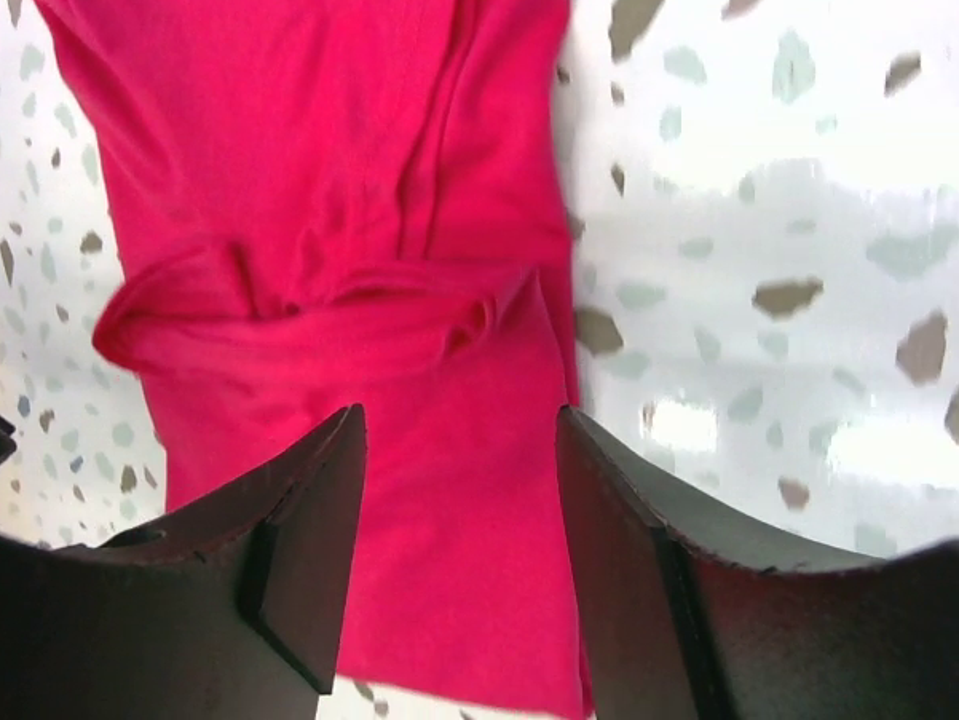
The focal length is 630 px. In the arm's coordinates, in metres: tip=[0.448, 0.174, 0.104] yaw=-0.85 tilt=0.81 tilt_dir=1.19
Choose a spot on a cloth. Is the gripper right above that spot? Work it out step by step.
Cloth: pixel (321, 125)
Going straight down, the gripper lands at: (556, 364)
Error right in the picture ~ -0.096 m
Error up in the picture ~ 0.087 m
Picture right, in the arm's axes = (cos(yaw), sin(yaw)) = (cos(-0.85), sin(-0.85)) = (0.660, -0.751)
Picture up, in the arm's axes = (-sin(yaw), cos(yaw)) = (0.751, 0.660)
Move = error right * picture right + error up * picture up = -0.096 * (0.660, -0.751) + 0.087 * (0.751, 0.660) = (0.002, 0.130) m
New position = tip + move = (0.448, 0.174) + (0.002, 0.130) = (0.450, 0.304) m
Distance to move = sqrt(0.002**2 + 0.130**2) = 0.130 m
Lined up (within 0.02 m)? 0.130 >= 0.02, so no
